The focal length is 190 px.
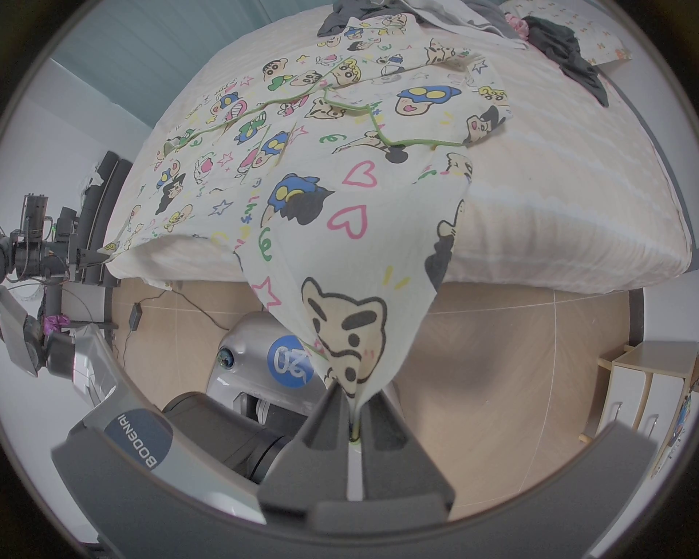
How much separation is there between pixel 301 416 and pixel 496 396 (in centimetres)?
56.4

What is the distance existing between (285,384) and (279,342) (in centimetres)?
8.0

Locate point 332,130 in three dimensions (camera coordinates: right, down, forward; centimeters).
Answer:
(-1.4, -12.7, 13.4)

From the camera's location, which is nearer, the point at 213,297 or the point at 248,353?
the point at 248,353

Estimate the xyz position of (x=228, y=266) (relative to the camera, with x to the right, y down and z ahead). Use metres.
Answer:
(-0.177, -0.020, 0.246)

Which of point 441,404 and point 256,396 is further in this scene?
point 441,404

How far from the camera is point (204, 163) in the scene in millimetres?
187

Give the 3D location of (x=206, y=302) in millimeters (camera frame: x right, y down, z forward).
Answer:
(-621, 98, 699)

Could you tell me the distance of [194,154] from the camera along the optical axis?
19.8 centimetres

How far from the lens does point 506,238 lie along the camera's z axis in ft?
0.457

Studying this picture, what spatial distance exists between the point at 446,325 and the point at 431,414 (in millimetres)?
278

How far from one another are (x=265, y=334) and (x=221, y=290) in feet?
1.649

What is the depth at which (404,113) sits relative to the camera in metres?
0.108

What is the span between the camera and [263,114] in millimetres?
171

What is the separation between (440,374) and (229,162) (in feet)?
2.125

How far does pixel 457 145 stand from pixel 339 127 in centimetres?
9.5

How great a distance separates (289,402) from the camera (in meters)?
0.306

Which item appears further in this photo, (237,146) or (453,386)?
(453,386)

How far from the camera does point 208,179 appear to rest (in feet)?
0.603

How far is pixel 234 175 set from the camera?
0.169 meters

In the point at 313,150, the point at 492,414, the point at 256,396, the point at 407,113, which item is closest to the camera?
the point at 407,113

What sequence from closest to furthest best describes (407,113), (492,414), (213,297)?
(407,113) → (492,414) → (213,297)

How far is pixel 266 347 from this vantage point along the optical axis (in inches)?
13.20
